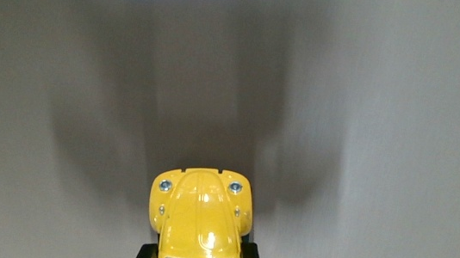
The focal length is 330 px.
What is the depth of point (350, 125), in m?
0.15
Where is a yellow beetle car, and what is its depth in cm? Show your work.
Pixel: (199, 205)
Edges: (158, 255), (240, 255)
Size in pixels = 240 - 158 = 82 px
Physical size ≈ 3.4 cm
Depth = focal length * physical size / size in pixels = 330 * 3.4 / 82 = 13.7 cm
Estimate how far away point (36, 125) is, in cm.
16.6
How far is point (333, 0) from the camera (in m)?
0.14
